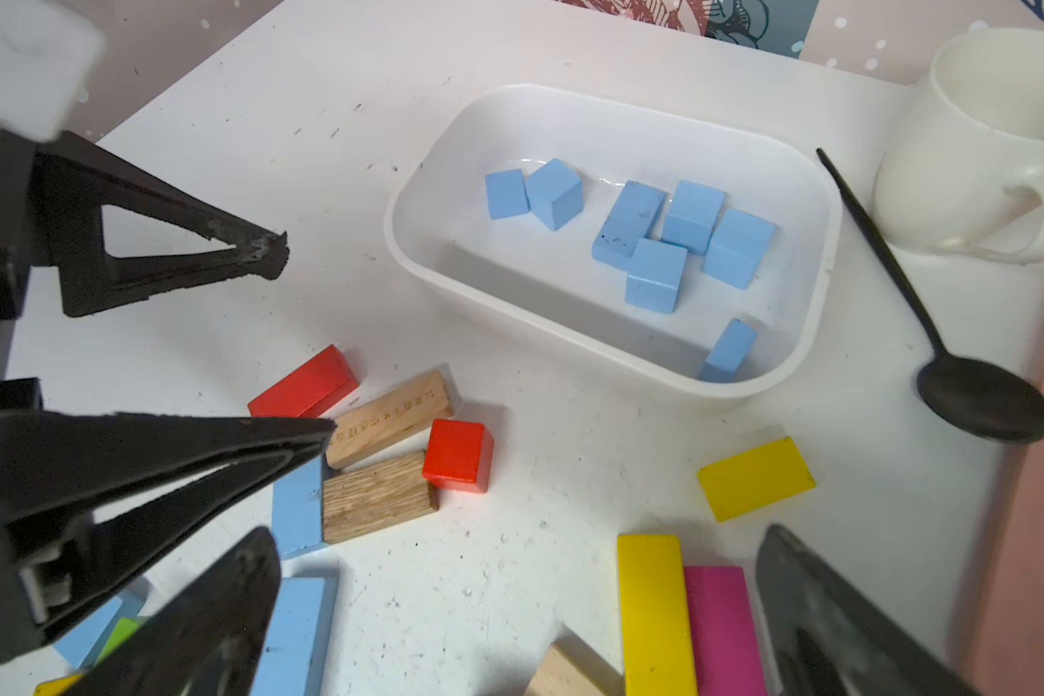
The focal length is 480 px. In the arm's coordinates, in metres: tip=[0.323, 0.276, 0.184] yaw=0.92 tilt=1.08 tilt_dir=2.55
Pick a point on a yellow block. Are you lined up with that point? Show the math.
Yellow block: at (656, 626)
Where the gripper would land if lowered straight down: (559, 602)
Error right in the picture ≈ 0.042 m
Error up in the picture ≈ -0.009 m
Picture right, in the arm's axes = (cos(yaw), sin(yaw)) = (cos(0.92), sin(0.92)) = (0.606, 0.796)
Picture up, in the arm's axes = (-sin(yaw), cos(yaw)) = (-0.796, 0.606)
Move = error right × picture right + error up × picture up = 0.042 × (0.606, 0.796) + (-0.009) × (-0.796, 0.606) = (0.033, 0.028) m
Goal = tip + move = (0.323, 0.276) + (0.033, 0.028) = (0.356, 0.304) m
Distance to move = √(0.033² + 0.028²) = 0.043 m
Lined up (within 0.02 m)? 0.043 ≥ 0.02, so no
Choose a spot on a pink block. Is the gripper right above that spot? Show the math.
Pink block: at (731, 659)
Where the gripper would land if lowered straight down: (559, 602)
Error right in the picture ≈ 0.073 m
Error up in the picture ≈ -0.020 m
Picture right, in the arm's axes = (cos(yaw), sin(yaw)) = (cos(0.92), sin(0.92)) = (0.606, 0.796)
Picture up, in the arm's axes = (-sin(yaw), cos(yaw)) = (-0.796, 0.606)
Move = error right × picture right + error up × picture up = 0.073 × (0.606, 0.796) + (-0.020) × (-0.796, 0.606) = (0.060, 0.046) m
Goal = tip + move = (0.323, 0.276) + (0.060, 0.046) = (0.383, 0.322) m
Distance to move = √(0.060² + 0.046²) = 0.076 m
Lined up (within 0.02 m)? 0.076 ≥ 0.02, so no
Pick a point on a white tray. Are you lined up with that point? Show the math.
White tray: at (524, 278)
Where the gripper would land if lowered straight down: (559, 602)
Error right in the picture ≈ -0.017 m
Error up in the picture ≈ 0.179 m
Picture right, in the arm's axes = (cos(yaw), sin(yaw)) = (cos(0.92), sin(0.92)) = (0.606, 0.796)
Picture up, in the arm's axes = (-sin(yaw), cos(yaw)) = (-0.796, 0.606)
Move = error right × picture right + error up × picture up = -0.017 × (0.606, 0.796) + 0.179 × (-0.796, 0.606) = (-0.153, 0.095) m
Goal = tip + move = (0.323, 0.276) + (-0.153, 0.095) = (0.170, 0.371) m
Distance to move = √((-0.153)² + 0.095²) = 0.180 m
Lined up (within 0.02 m)? 0.180 ≥ 0.02, so no
